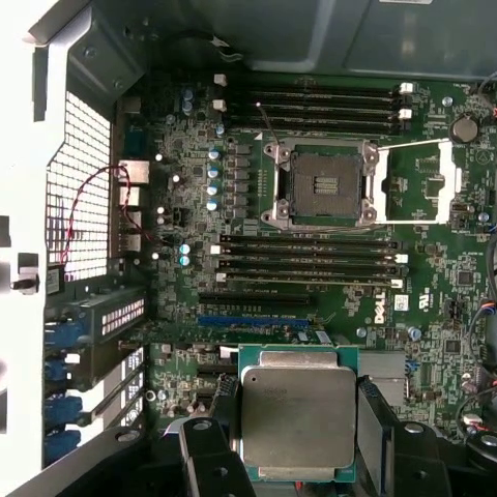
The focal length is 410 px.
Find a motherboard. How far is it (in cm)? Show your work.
Position in the image: (318, 207)
Endpoints: (138, 253), (483, 253)
Size in the image = 483 − 138 = 345 px
True size ≈ 28.8 cm
Distance = focal length × true size / size in the image = 410 × 28.8 / 345 = 34.2 cm
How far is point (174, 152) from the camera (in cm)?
33.9
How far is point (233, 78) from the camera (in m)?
0.34
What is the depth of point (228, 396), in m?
0.14
